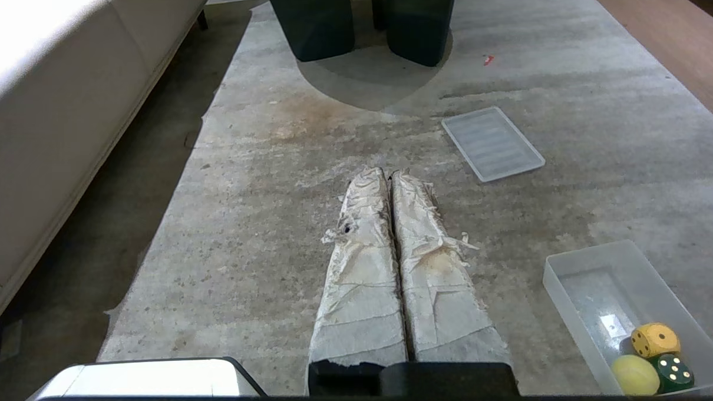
* **true distance point (646, 47) to point (294, 109):** 125 cm
* **point (109, 83) camera range:** 104 cm
* **farther object (point (17, 337) | point (646, 47)):** Point (646, 47)
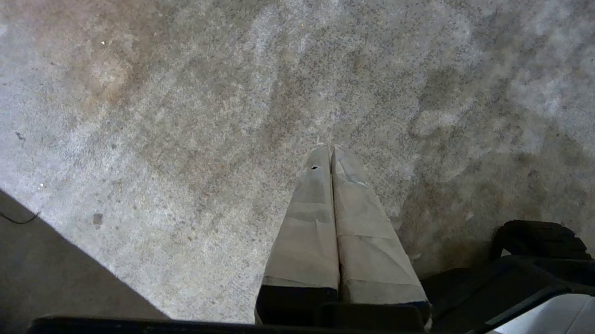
* **true distance point (268, 67) to point (481, 236):** 46 cm
* **point (268, 67) camera range:** 51 cm
